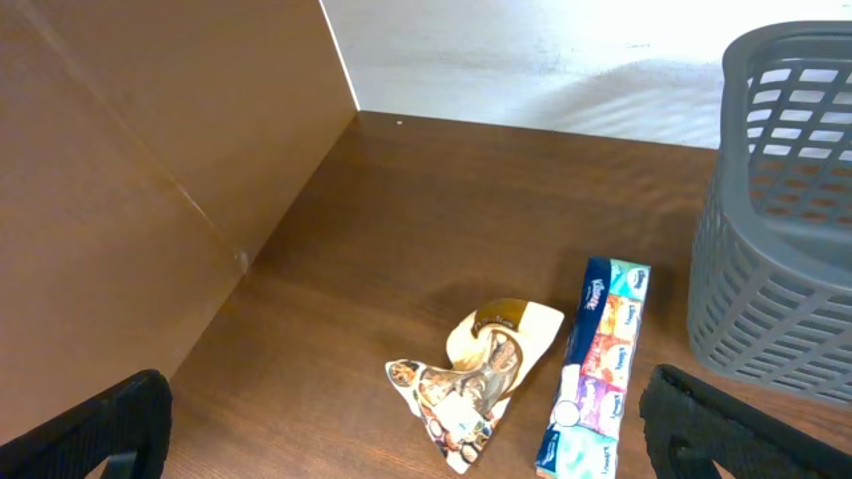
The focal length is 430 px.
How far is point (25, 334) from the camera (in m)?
0.447
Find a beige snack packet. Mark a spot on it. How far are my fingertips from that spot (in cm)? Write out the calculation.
Where the fingertips would meet: at (422, 393), depth ≈ 9.5 cm
Beige snack packet: at (457, 398), depth ≈ 49.2 cm
Ahead = object depth − fingertip depth = 49.2 − 9.5 = 39.7 cm
Right of the fingertips ≈ 3.5 cm
Down from the fingertips ≈ 14.6 cm
Straight-line distance = √(ahead² + right² + down²) = √(39.7² + 3.5² + 14.6²) = 42.4 cm
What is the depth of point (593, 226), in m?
0.644
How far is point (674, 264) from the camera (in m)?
0.584
